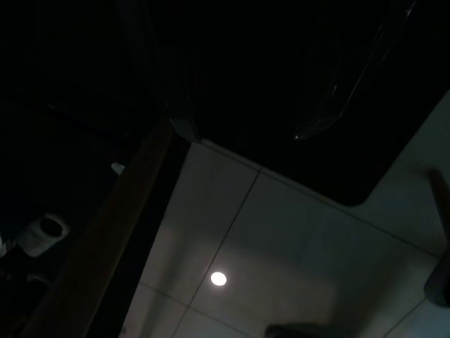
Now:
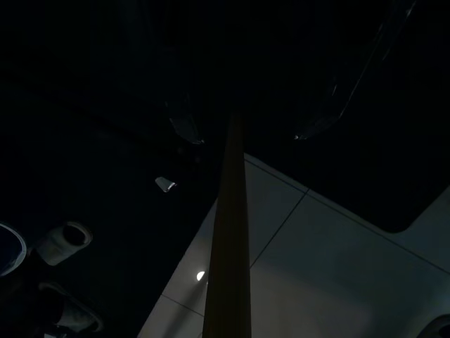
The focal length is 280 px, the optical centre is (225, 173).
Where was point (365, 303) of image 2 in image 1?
[338, 282]
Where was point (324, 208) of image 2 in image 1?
[281, 185]
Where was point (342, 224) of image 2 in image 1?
[301, 201]
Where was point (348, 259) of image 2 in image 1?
[314, 237]
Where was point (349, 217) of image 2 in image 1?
[307, 193]
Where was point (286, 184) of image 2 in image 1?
[240, 164]
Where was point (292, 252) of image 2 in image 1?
[259, 233]
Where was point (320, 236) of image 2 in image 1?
[283, 215]
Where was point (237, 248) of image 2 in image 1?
on the gripper
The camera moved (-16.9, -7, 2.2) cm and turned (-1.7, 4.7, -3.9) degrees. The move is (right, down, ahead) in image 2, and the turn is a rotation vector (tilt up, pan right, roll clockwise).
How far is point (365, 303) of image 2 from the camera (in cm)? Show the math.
Same point in image 1: (338, 282)
Lens distortion: small
With the camera's turn undone = (338, 282) rotated by (1.7, -4.7, 3.9) degrees = (304, 276)
Disparity in x = 304 - 365 = -61 px
Pixels from centre = 304 - 225 = 79 px
Depth = (focal length * move right - pixels from centre * move ahead) / disparity = (280 * (-16.9) - 79 * 2.2) / (-61) = (-4732 - 173.8) / (-61) = -4905.8 / (-61) = 80.4 cm
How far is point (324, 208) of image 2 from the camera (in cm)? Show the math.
Same point in image 1: (281, 185)
Lens distortion: small
With the camera's turn undone = (281, 185) rotated by (1.7, -4.7, 3.9) degrees = (257, 180)
Disparity in x = 257 - 324 = -67 px
Pixels from centre = 257 - 225 = 32 px
Depth = (focal length * move right - pixels from centre * move ahead) / disparity = (280 * (-16.9) - 32 * 2.2) / (-67) = (-4732 - 70.4) / (-67) = -4802.4 / (-67) = 71.7 cm
